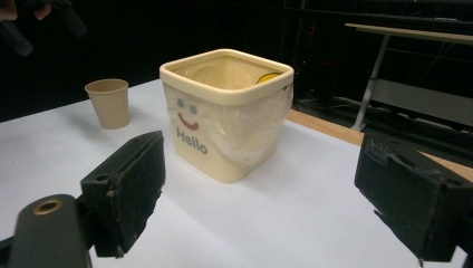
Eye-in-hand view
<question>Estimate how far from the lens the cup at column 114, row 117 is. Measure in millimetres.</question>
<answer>470 millimetres</answer>
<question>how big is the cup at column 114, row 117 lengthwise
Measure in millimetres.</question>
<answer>102 millimetres</answer>
